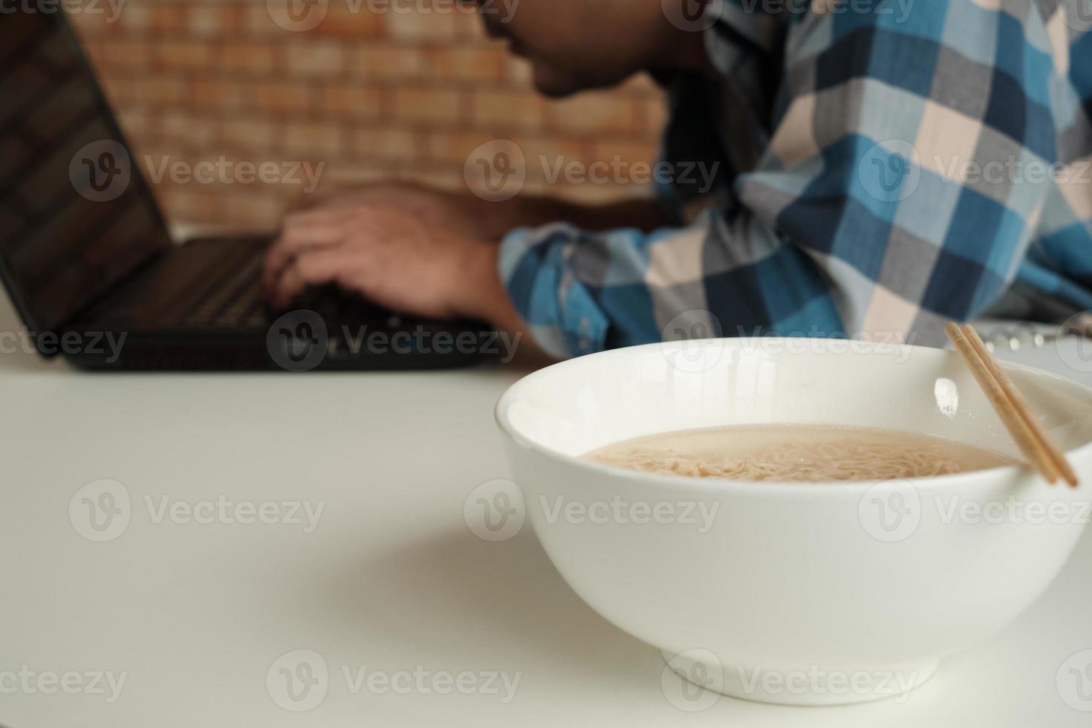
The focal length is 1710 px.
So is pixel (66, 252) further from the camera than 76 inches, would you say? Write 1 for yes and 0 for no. 0
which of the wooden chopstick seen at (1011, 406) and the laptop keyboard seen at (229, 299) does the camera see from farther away the laptop keyboard
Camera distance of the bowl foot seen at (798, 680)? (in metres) 0.554 metres
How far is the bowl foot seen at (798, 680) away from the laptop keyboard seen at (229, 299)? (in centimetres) 61.2 centimetres
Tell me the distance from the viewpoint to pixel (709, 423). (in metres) 0.650 metres
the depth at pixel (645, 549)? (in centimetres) 52.8 centimetres
